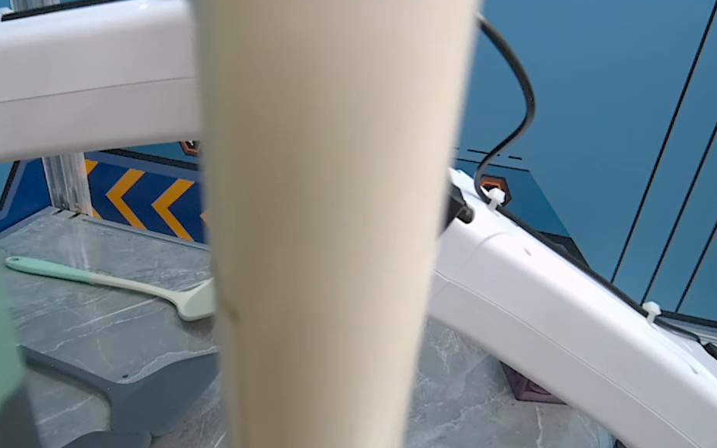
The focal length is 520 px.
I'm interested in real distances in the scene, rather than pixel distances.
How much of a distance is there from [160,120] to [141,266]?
1.474 feet

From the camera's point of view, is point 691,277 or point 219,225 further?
point 691,277

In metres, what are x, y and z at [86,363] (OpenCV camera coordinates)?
(-0.258, 0.124, 0.462)

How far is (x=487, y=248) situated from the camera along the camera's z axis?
23.2 cm

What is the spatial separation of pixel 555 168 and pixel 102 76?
50.6 cm

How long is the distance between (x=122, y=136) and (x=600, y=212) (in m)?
0.54

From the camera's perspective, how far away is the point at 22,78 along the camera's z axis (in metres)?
0.20

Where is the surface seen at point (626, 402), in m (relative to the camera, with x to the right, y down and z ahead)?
(0.132, 0.085, 0.268)

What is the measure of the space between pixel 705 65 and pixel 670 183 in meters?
0.11

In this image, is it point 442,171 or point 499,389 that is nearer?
point 442,171

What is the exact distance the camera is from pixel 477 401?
482 millimetres

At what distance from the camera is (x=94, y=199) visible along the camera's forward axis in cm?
79.0

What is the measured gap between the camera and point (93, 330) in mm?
502

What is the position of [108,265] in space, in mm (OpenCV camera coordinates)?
(-308, 48, 607)

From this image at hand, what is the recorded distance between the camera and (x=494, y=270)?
238mm

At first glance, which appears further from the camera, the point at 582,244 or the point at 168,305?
the point at 582,244

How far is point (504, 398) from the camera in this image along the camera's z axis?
0.49 metres

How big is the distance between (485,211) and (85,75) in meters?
0.18

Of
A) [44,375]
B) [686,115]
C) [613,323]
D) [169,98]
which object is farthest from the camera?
[686,115]

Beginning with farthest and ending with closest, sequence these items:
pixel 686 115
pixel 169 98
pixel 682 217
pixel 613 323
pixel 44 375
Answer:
pixel 682 217 > pixel 686 115 > pixel 44 375 > pixel 613 323 > pixel 169 98

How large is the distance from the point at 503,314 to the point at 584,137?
15.45 inches

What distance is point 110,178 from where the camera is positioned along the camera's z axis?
2.516 ft

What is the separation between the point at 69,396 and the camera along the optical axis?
16.76 inches
